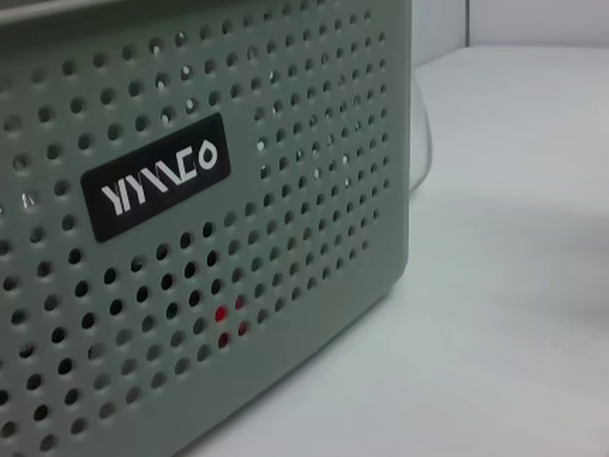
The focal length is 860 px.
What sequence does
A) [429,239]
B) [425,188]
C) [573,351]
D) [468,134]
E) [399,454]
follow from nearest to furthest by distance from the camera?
[399,454], [573,351], [429,239], [425,188], [468,134]

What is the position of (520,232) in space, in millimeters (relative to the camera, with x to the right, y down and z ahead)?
(113, 2, 463)

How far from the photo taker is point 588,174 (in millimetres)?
536

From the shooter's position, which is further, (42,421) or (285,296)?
(285,296)

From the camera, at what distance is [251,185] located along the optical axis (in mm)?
292

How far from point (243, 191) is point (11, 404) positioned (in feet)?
0.337

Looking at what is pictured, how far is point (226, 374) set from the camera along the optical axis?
0.981 ft

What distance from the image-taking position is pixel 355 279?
362 mm

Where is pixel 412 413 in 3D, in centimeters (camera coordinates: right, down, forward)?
(3.9, 6.8, 31.6)

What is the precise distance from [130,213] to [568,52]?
27.47 inches

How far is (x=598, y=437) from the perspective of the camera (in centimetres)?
29.7

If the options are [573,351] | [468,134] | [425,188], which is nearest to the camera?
[573,351]

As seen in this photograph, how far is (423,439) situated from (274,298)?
71mm

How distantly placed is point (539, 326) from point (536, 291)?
3.4 cm

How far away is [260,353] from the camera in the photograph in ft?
1.027

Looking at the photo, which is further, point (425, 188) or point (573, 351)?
point (425, 188)

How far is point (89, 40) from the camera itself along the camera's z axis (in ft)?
0.751

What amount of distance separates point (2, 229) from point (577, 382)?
0.714 ft

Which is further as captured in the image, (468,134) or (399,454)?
(468,134)

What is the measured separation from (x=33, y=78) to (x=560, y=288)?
10.52 inches

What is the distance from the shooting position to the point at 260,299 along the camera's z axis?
0.306 meters

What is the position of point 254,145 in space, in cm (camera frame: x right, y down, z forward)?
(-1.7, -2.8, 29.0)

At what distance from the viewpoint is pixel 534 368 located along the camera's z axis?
13.34 inches
